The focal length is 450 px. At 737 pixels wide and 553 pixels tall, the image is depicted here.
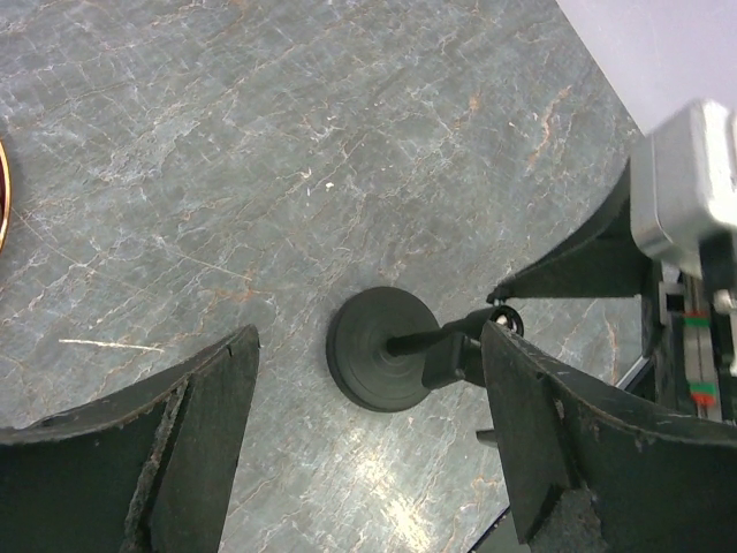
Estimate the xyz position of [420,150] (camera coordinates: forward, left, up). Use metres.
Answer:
(0.494, -0.050, 0.140)

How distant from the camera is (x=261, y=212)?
40.5 centimetres

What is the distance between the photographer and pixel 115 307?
34.0 centimetres

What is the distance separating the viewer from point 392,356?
401 millimetres

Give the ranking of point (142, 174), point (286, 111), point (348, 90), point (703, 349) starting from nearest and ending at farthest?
point (703, 349)
point (142, 174)
point (286, 111)
point (348, 90)

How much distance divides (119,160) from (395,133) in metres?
0.27

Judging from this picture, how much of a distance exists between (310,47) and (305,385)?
346 mm

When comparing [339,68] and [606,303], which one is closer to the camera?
[339,68]

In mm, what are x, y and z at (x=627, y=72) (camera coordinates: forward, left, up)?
(684, -386, 316)

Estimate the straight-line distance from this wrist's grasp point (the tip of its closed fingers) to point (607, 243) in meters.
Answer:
0.14

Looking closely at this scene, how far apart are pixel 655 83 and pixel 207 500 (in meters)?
0.80

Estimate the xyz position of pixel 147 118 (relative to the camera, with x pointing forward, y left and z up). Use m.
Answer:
(0.387, 0.197, 0.139)

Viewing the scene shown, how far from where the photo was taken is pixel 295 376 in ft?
1.24

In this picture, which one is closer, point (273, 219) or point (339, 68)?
point (273, 219)

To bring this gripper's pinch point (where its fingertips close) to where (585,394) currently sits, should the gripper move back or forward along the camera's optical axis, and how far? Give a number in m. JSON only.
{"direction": "back", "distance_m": 0.062}

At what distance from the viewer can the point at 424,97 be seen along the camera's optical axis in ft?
1.70

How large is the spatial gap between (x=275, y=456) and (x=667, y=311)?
290 millimetres

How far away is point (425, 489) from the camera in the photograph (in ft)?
1.30

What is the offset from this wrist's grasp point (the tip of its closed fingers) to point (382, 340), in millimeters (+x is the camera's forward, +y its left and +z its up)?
(253, -8, -37)

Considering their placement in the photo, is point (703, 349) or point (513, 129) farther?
point (513, 129)

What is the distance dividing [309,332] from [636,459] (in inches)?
13.62

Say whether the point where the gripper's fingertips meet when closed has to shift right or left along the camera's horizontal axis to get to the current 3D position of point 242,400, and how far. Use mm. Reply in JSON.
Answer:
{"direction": "left", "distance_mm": 37}

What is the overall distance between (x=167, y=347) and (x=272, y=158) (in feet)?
0.63

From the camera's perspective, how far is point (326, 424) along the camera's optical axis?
0.38 metres

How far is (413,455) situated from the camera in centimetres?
40.1

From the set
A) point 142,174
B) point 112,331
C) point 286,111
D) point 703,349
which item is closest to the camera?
point 703,349

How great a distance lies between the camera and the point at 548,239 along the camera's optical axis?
0.54 m
